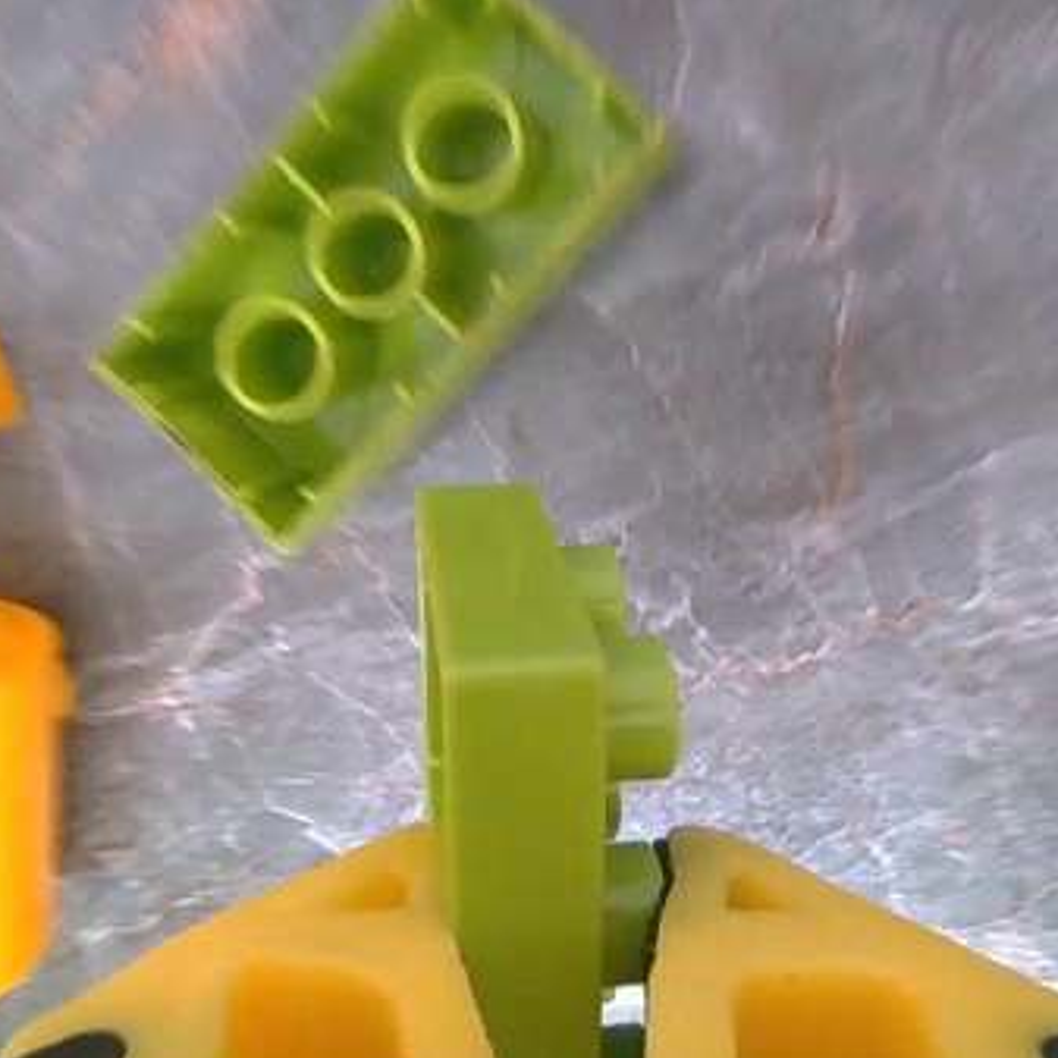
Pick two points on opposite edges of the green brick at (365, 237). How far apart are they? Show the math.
Physical size ≈ 3.3 cm
Endpoints: (272, 152), (492, 354)
Size in pixels = √((492 - 272)² + (354 - 152)²) = 299 px
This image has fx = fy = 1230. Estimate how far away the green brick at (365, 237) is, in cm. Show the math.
Distance = focal length · physical size / size in pixels = 1230 · 3.3 / 299 = 13.6 cm
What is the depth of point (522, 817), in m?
0.075
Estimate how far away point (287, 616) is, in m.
0.166
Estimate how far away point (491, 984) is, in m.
0.072
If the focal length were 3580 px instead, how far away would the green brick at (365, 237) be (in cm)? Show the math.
Distance = focal length · physical size / size in pixels = 3580 · 3.3 / 299 = 39.5 cm
